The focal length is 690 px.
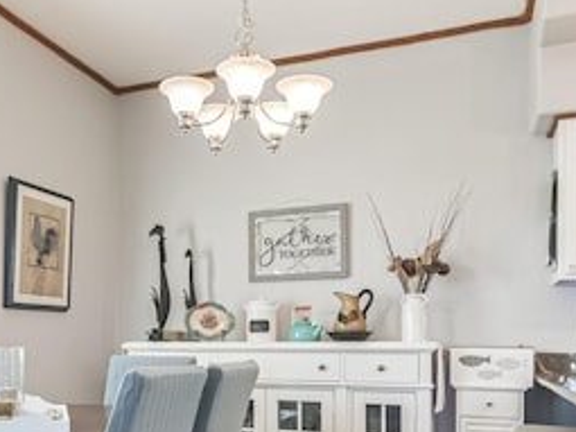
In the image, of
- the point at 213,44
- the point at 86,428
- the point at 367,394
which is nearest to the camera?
the point at 86,428

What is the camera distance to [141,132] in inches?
184

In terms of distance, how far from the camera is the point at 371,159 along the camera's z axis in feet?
13.9

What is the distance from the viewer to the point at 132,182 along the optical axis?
4630 millimetres

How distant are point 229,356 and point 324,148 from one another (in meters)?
1.40

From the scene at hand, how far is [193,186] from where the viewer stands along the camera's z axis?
14.8 ft

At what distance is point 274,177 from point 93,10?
4.76 ft

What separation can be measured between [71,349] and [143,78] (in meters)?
1.84

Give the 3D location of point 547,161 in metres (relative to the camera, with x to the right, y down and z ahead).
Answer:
(1.30, -0.25, 4.00)

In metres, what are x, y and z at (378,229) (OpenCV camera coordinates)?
(0.48, 0.10, 4.15)

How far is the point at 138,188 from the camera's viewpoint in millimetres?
4605

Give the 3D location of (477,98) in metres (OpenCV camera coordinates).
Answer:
(0.98, -0.61, 4.14)

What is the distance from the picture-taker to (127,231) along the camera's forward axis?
4.58m

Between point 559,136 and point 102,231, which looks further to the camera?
point 102,231

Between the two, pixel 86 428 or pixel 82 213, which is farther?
pixel 82 213

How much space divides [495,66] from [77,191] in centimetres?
243

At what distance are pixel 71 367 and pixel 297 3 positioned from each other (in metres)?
2.37

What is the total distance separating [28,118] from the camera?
12.1 feet

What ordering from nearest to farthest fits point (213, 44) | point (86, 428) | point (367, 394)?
point (86, 428) < point (367, 394) < point (213, 44)

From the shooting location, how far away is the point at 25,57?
3717mm

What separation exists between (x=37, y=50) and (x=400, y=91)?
208 centimetres

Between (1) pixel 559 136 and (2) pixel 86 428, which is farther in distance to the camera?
(1) pixel 559 136

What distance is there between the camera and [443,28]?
416cm
